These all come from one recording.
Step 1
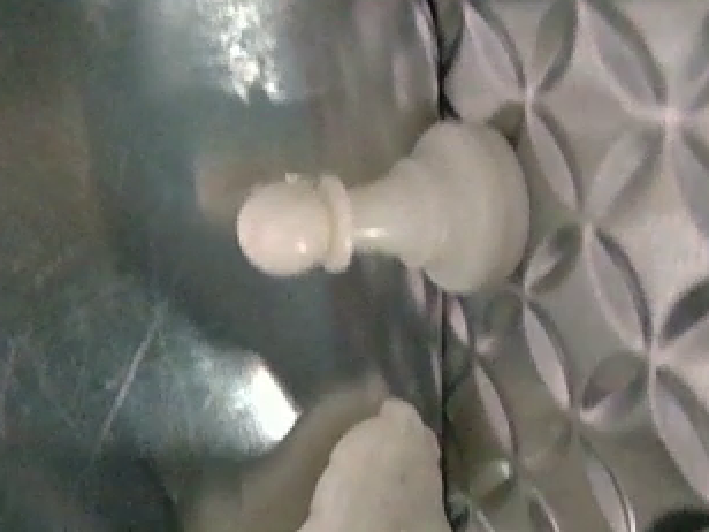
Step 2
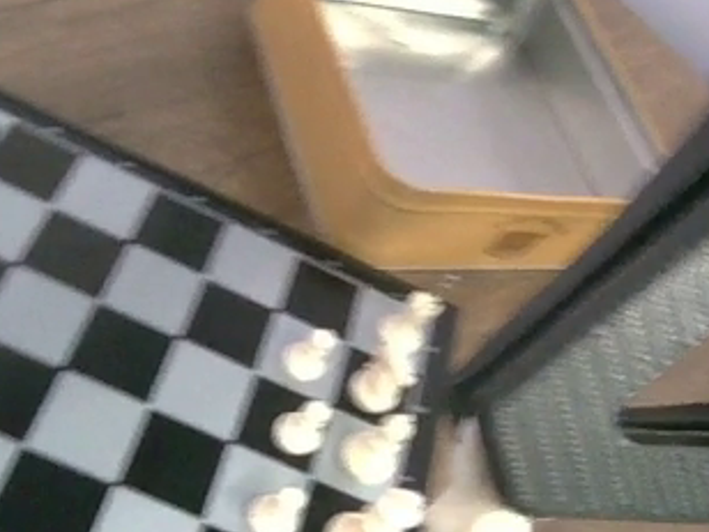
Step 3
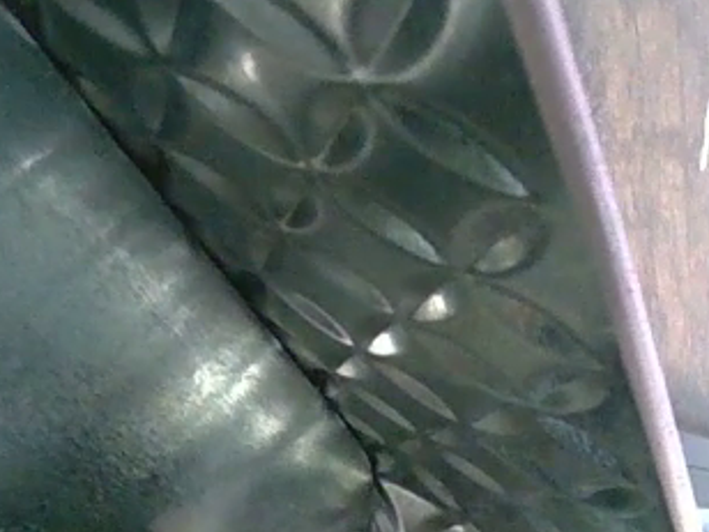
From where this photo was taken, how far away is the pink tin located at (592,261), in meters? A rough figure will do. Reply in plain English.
Around 0.05m.
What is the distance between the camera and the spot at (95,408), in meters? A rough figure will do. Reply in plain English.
That's 0.08m.
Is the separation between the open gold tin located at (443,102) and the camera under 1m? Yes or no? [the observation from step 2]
Yes
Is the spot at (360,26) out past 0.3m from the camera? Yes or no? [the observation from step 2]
Yes
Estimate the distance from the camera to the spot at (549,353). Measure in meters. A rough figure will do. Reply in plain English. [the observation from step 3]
It's about 0.06m away.
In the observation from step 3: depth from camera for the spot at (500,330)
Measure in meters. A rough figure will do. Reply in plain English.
I'd estimate 0.06m.
